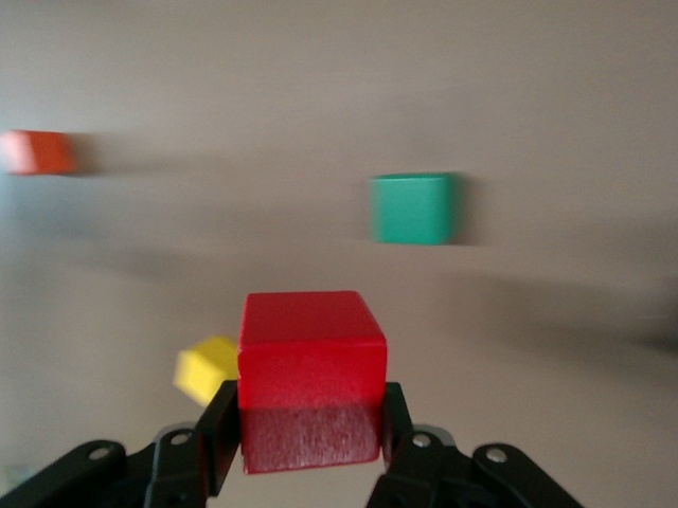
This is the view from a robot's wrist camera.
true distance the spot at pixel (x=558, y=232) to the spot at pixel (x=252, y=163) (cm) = 27
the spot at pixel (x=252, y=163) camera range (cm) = 40
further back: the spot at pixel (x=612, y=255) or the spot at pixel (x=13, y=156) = spot at pixel (x=13, y=156)
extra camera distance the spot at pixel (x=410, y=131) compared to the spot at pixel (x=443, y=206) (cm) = 4
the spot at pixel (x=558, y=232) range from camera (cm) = 29
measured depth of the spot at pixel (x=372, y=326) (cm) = 15
